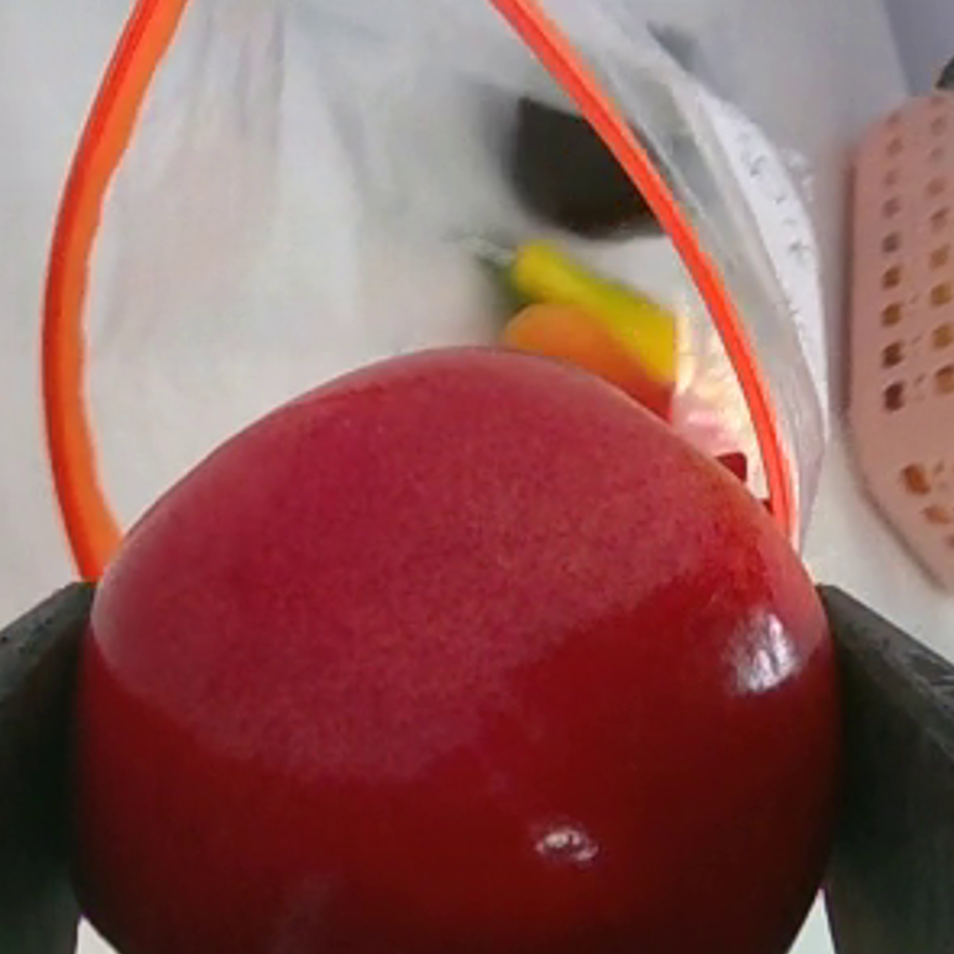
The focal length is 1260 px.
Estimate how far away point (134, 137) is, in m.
0.266
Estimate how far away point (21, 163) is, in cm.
24.2
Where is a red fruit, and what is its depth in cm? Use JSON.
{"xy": [451, 732], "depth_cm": 9.6}
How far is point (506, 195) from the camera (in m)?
0.376
